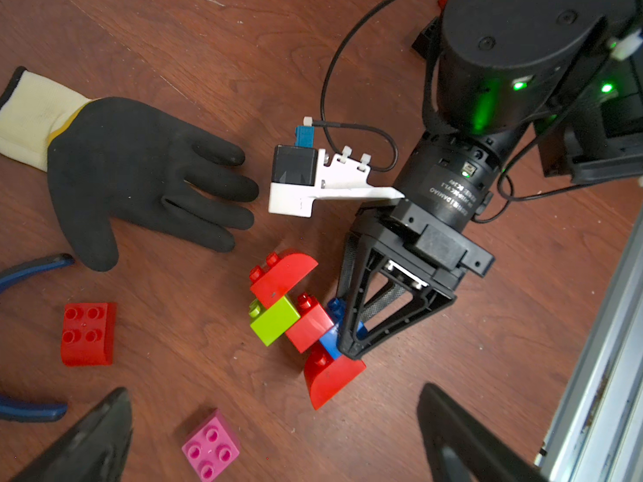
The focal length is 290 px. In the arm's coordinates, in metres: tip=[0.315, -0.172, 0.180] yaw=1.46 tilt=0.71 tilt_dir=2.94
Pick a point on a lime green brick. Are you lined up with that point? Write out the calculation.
Lime green brick: at (274, 327)
Going straight down, the gripper lands at: (265, 343)
Error right in the picture ≈ 0.006 m
Error up in the picture ≈ 0.011 m
Picture right, in the arm's axes = (cos(yaw), sin(yaw)) = (cos(1.46), sin(1.46)) = (0.111, 0.994)
Picture up, in the arm's axes = (-sin(yaw), cos(yaw)) = (-0.994, 0.111)
Move = error right × picture right + error up × picture up = 0.006 × (0.111, 0.994) + 0.011 × (-0.994, 0.111) = (-0.010, 0.007) m
Goal = tip + move = (0.315, -0.172) + (-0.010, 0.007) = (0.305, -0.165) m
Length of the move = √((-0.010)² + 0.007²) = 0.012 m
Lined up (within 0.02 m)? 0.012 < 0.02, so yes
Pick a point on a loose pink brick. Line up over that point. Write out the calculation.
Loose pink brick: at (211, 450)
Going straight down, the gripper lands at: (265, 343)
Error right in the picture ≈ -0.039 m
Error up in the picture ≈ -0.075 m
Picture right, in the arm's axes = (cos(yaw), sin(yaw)) = (cos(1.46), sin(1.46)) = (0.111, 0.994)
Picture up, in the arm's axes = (-sin(yaw), cos(yaw)) = (-0.994, 0.111)
Move = error right × picture right + error up × picture up = -0.039 × (0.111, 0.994) + (-0.075) × (-0.994, 0.111) = (0.070, -0.047) m
Goal = tip + move = (0.315, -0.172) + (0.070, -0.047) = (0.385, -0.219) m
Length of the move = √(0.070² + (-0.047)²) = 0.084 m
Lined up to begin with (within 0.02 m)? 0.084 ≥ 0.02, so no
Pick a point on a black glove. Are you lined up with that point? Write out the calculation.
Black glove: at (138, 172)
Going straight down, the gripper lands at: (265, 343)
Error right in the picture ≈ -0.112 m
Error up in the picture ≈ 0.130 m
Picture right, in the arm's axes = (cos(yaw), sin(yaw)) = (cos(1.46), sin(1.46)) = (0.111, 0.994)
Picture up, in the arm's axes = (-sin(yaw), cos(yaw)) = (-0.994, 0.111)
Move = error right × picture right + error up × picture up = -0.112 × (0.111, 0.994) + 0.130 × (-0.994, 0.111) = (-0.142, -0.097) m
Goal = tip + move = (0.315, -0.172) + (-0.142, -0.097) = (0.173, -0.269) m
Length of the move = √((-0.142)² + (-0.097)²) = 0.172 m
Lined up (within 0.02 m)? 0.172 ≥ 0.02, so no
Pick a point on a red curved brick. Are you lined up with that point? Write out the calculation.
Red curved brick: at (282, 274)
Going straight down, the gripper lands at: (265, 343)
Error right in the picture ≈ 0.012 m
Error up in the picture ≈ 0.045 m
Picture right, in the arm's axes = (cos(yaw), sin(yaw)) = (cos(1.46), sin(1.46)) = (0.111, 0.994)
Picture up, in the arm's axes = (-sin(yaw), cos(yaw)) = (-0.994, 0.111)
Move = error right × picture right + error up × picture up = 0.012 × (0.111, 0.994) + 0.045 × (-0.994, 0.111) = (-0.043, 0.017) m
Goal = tip + move = (0.315, -0.172) + (-0.043, 0.017) = (0.272, -0.155) m
Length of the move = √((-0.043)² + 0.017²) = 0.046 m
Lined up (within 0.02 m)? 0.046 ≥ 0.02, so no
